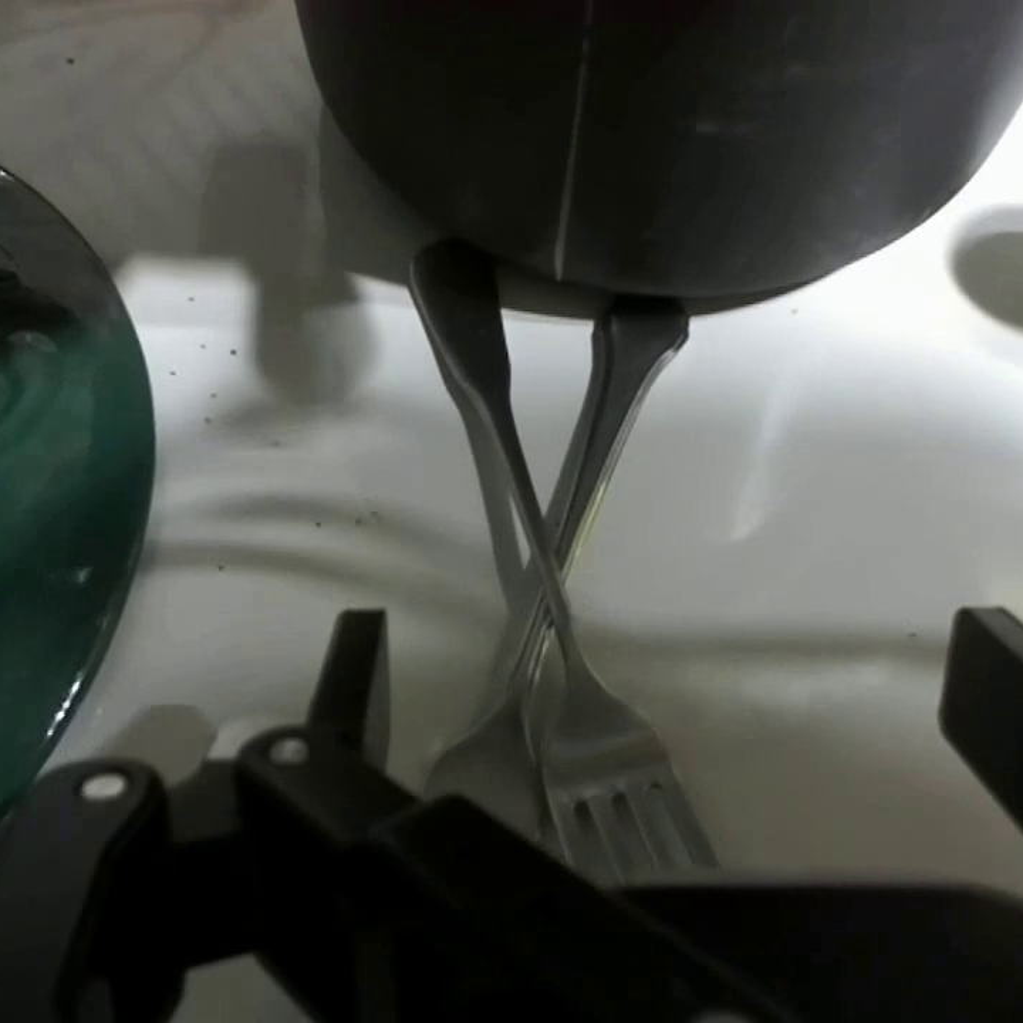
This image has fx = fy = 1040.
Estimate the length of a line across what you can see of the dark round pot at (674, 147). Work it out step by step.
True size ≈ 14.2 cm
Opposite edges: (357, 148), (991, 148)
Apparent size = 991 - 357 = 634 px
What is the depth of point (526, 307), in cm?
24.9
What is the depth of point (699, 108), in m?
0.19
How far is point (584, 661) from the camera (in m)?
0.20
